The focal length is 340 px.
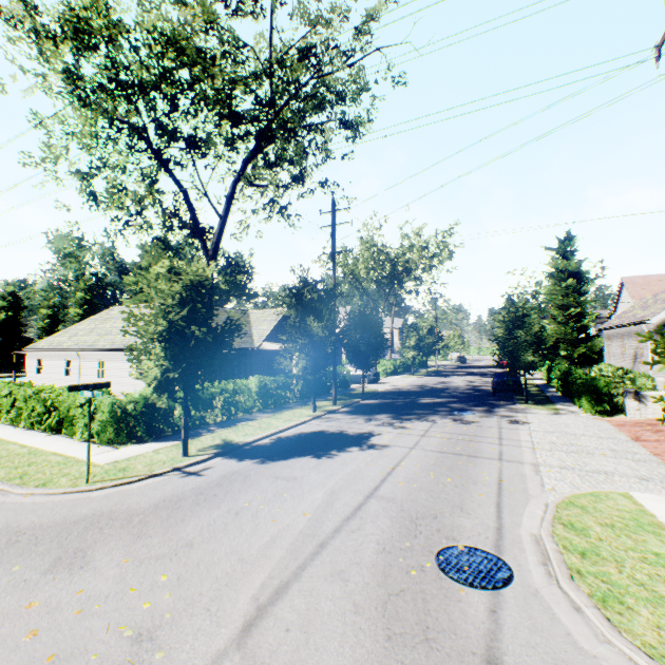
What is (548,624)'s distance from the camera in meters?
4.21

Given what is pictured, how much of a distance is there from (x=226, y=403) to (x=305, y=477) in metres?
9.32

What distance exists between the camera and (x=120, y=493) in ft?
26.3

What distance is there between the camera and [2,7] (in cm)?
1358

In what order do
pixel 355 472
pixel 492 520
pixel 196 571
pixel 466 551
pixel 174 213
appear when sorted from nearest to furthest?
pixel 196 571, pixel 466 551, pixel 492 520, pixel 355 472, pixel 174 213

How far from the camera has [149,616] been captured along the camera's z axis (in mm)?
4344

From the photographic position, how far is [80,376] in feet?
94.9

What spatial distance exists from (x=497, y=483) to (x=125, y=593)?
26.2 ft

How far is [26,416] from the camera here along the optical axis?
45.4ft

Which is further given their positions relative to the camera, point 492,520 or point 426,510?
point 426,510

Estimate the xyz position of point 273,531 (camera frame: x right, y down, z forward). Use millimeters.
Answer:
(-1099, 3735, 6349)

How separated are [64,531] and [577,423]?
1795 centimetres

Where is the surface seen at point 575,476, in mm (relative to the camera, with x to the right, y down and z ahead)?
(6369, 3780, 8885)

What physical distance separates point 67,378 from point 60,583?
104ft

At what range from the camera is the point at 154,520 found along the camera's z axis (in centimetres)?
675

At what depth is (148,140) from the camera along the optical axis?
17.8 metres

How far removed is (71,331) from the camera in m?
33.1

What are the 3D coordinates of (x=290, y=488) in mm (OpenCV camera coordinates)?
(-1027, 3838, 8330)

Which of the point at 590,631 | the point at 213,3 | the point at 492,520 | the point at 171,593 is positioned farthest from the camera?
the point at 213,3

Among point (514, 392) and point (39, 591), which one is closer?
point (39, 591)

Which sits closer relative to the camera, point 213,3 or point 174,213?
point 213,3

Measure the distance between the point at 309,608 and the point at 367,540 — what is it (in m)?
1.83

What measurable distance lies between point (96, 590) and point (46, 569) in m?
1.19
